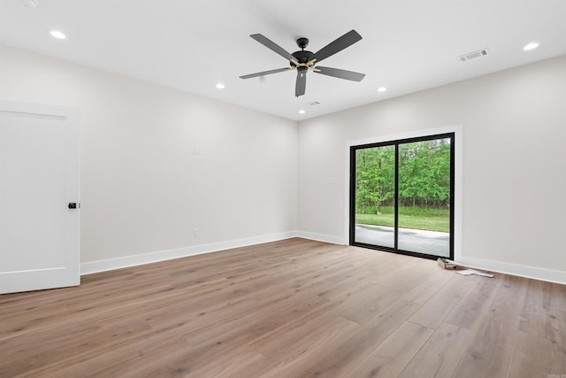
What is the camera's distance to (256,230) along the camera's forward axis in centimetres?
555

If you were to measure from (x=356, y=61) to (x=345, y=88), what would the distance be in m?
0.92

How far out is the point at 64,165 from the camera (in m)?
3.06

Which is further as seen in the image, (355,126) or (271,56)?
(355,126)

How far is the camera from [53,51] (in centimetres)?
318

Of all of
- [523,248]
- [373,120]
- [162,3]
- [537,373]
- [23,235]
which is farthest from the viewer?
[373,120]

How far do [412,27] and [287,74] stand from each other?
1.69 metres

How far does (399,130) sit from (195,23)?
3713 millimetres

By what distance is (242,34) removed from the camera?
2.81 meters

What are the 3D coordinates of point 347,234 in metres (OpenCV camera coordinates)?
(1.35, 0.95, 5.39)

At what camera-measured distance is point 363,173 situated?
5.32 m

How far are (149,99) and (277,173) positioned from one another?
2.96m

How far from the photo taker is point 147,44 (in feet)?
9.93

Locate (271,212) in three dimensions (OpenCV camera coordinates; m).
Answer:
(-0.27, 0.55, 5.83)

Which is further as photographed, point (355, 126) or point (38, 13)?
point (355, 126)

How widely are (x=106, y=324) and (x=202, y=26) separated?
2982 millimetres

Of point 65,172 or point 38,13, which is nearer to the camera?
point 38,13

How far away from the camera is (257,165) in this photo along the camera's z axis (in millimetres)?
5590

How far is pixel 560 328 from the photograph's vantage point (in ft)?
7.00

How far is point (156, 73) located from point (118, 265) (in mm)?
2867

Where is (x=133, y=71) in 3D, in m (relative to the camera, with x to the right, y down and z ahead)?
(-2.17, -1.70, 3.69)

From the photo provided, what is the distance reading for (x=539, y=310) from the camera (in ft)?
8.09

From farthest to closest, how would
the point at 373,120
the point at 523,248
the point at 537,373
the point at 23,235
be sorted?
the point at 373,120, the point at 523,248, the point at 23,235, the point at 537,373
